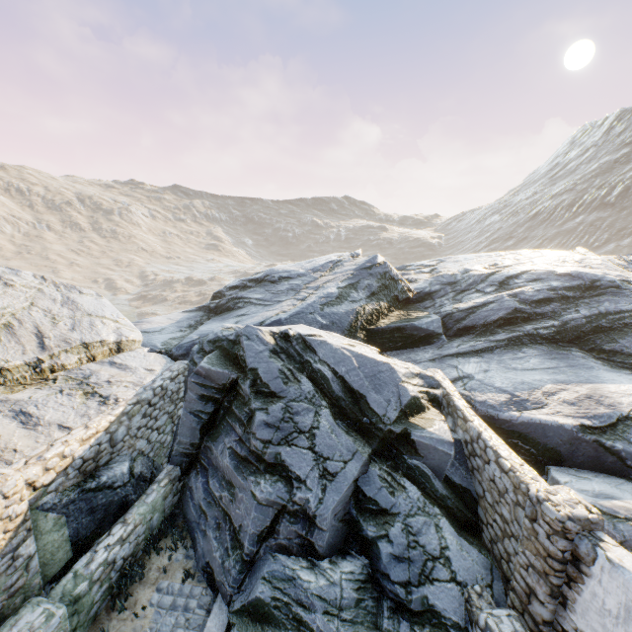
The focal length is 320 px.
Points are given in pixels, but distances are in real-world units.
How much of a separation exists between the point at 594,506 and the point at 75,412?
12042 millimetres

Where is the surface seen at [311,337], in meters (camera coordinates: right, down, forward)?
(-0.12, 0.57, 8.52)

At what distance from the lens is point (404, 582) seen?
5.57m

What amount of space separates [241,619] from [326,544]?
6.11 feet

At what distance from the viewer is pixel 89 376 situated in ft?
32.8

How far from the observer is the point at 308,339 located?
8.47 metres

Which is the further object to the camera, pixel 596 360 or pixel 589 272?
pixel 589 272

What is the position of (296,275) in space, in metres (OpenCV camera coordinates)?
(-0.97, -2.07, 15.94)

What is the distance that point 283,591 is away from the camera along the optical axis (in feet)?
17.9

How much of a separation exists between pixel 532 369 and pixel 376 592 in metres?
8.69

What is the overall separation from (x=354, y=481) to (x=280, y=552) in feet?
6.13

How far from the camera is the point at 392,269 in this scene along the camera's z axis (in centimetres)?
1507

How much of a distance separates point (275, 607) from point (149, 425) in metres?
5.40

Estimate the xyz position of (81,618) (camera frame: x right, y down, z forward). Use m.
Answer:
(-4.10, 5.29, 5.52)

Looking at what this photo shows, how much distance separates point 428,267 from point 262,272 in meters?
10.7

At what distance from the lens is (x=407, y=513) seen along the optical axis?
251 inches

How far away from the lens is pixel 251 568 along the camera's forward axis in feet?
19.9

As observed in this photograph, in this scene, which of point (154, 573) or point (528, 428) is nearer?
point (154, 573)

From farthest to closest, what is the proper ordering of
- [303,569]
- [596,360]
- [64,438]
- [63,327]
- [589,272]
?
[589,272]
[63,327]
[596,360]
[64,438]
[303,569]

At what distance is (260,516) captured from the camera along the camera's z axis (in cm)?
611

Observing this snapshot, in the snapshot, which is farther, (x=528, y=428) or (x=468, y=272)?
(x=468, y=272)

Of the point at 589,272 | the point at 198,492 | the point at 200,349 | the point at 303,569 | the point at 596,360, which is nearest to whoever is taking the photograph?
the point at 303,569

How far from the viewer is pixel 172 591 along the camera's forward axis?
637cm
